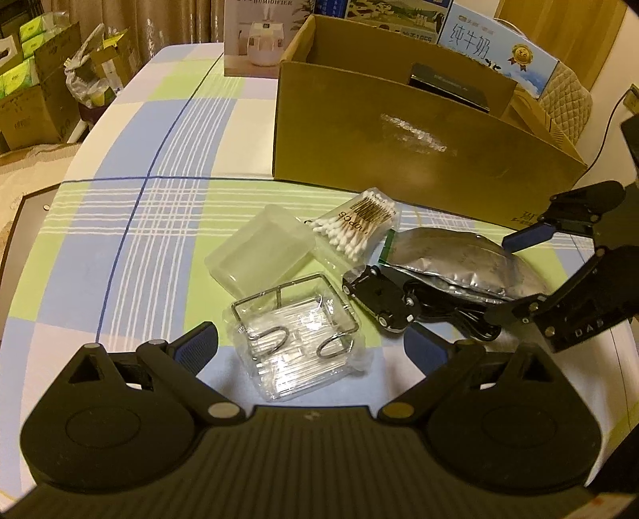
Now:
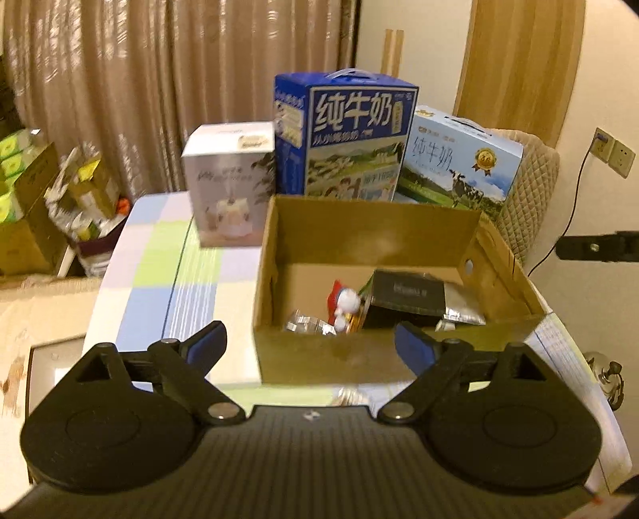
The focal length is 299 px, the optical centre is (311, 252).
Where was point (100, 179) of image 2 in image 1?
[124, 47]
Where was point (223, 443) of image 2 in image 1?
on the gripper
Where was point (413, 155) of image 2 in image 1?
[451, 40]
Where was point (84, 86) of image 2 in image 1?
out of view
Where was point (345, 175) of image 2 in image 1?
[384, 22]
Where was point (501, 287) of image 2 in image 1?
hidden
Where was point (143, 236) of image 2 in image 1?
[164, 69]
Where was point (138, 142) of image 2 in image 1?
[165, 28]
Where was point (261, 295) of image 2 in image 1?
[294, 49]
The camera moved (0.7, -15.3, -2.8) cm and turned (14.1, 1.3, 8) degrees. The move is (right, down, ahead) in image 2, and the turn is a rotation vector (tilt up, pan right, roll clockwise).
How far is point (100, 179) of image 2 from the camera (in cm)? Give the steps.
In image 1: (124, 47)
Lens distortion: too large to triangulate
Estimated depth ≈ 80.7 cm
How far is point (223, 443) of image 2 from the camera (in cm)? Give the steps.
In image 1: it moves with the camera, so can't triangulate
Estimated depth ≈ 4.8 cm
